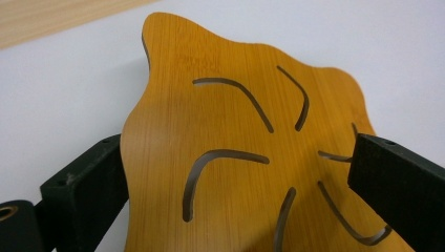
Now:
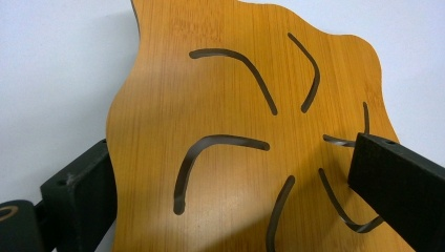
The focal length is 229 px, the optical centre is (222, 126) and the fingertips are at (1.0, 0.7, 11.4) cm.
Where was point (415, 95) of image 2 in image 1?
[396, 117]
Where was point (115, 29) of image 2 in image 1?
[127, 75]
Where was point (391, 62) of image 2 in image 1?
[372, 89]
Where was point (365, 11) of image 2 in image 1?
[343, 46]
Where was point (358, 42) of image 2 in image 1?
[339, 73]
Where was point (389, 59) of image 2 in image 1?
[369, 87]
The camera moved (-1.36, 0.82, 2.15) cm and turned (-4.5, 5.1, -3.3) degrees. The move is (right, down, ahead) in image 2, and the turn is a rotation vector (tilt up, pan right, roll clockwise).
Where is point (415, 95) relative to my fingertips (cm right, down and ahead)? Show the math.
Same point in image 1: (396, 117)
Lens distortion: small
Corrected for the turn = (396, 117) rotated by (4.5, -5.1, 3.3) degrees = (367, 109)
Parallax in x = 367 - 415 = -48 px
Pixels from centre = 367 - 222 = 145 px
Depth = (focal length * move right - pixels from centre * move ahead) / parallax = (229 * (-1.36) - 145 * 2.15) / (-48) = (-311.44 - 311.75) / (-48) = -623.19 / (-48) = 13.0 cm
Right of the camera = (x - centre x) * depth / focal length = (415 - 222) * 13.0 / 229 = 11.0 cm
Down from the camera = (y - centre y) * depth / focal length = (95 - 126) * 13.0 / 229 = -1.8 cm
Offset = (right, down, depth) - fingertips = (11.0, -1.8, 13.0) - (1.0, 0.7, 11.4) = (10.0, -2.5, 1.6) cm
Between the fingers? no
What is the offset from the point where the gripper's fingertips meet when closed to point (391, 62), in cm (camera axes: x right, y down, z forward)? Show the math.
Same point in image 1: (372, 89)
Lens distortion: small
Corrected for the turn = (372, 89) rotated by (4.5, -5.1, 3.3) degrees = (349, 81)
Parallax in x = 349 - 391 = -42 px
Pixels from centre = 349 - 222 = 127 px
Depth = (focal length * move right - pixels from centre * move ahead) / parallax = (229 * (-1.36) - 127 * 2.15) / (-42) = (-311.44 - 273.05) / (-42) = -584.49 / (-42) = 13.9 cm
Right of the camera = (x - centre x) * depth / focal length = (391 - 222) * 13.9 / 229 = 10.3 cm
Down from the camera = (y - centre y) * depth / focal length = (62 - 126) * 13.9 / 229 = -3.9 cm
Offset = (right, down, depth) - fingertips = (10.3, -3.9, 13.9) - (1.0, 0.7, 11.4) = (9.3, -4.6, 2.5) cm
Between the fingers? no
